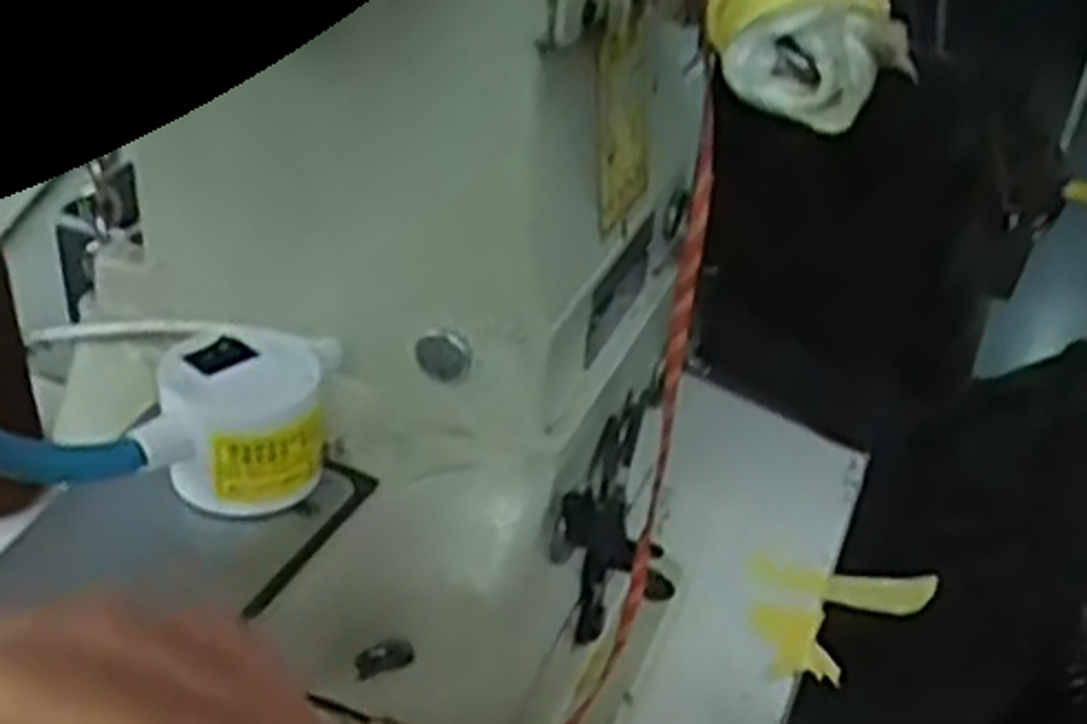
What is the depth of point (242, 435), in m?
0.291
